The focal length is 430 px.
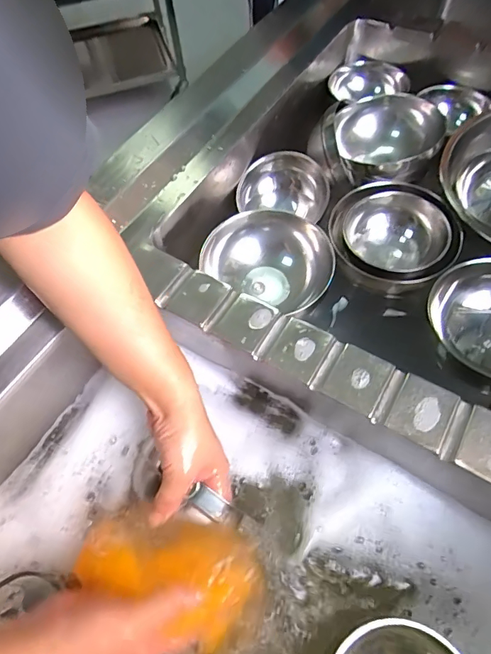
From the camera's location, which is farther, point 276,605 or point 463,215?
point 463,215

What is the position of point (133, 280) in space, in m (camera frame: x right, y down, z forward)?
(-0.089, -0.037, 0.341)

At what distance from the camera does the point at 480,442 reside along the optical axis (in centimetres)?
31.9

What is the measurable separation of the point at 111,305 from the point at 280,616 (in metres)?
0.295

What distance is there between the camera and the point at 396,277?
1.546 ft

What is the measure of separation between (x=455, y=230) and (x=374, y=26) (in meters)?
0.359

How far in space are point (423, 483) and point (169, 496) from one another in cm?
23.2

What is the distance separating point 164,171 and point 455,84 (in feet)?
1.499

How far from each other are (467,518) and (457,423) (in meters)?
0.121

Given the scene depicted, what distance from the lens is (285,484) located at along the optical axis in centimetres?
41.3

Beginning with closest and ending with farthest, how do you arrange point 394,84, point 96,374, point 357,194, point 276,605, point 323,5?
point 276,605, point 96,374, point 357,194, point 394,84, point 323,5

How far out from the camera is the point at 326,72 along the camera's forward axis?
0.686 metres

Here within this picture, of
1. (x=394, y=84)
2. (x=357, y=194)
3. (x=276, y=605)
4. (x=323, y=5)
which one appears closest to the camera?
(x=276, y=605)

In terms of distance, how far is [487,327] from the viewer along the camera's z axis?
45.1cm

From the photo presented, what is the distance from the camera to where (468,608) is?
1.188 feet

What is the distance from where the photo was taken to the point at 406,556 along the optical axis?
1.262 feet

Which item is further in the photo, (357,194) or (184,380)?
(357,194)

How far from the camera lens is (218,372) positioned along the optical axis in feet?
1.584

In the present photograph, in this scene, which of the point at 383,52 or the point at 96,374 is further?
the point at 383,52

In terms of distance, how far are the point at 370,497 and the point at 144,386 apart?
0.232 m

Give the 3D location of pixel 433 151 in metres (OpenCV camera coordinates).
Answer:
(0.231, -0.216, 0.525)

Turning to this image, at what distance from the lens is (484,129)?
56.7 centimetres

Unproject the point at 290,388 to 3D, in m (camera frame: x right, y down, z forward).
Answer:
(0.045, 0.061, 0.424)
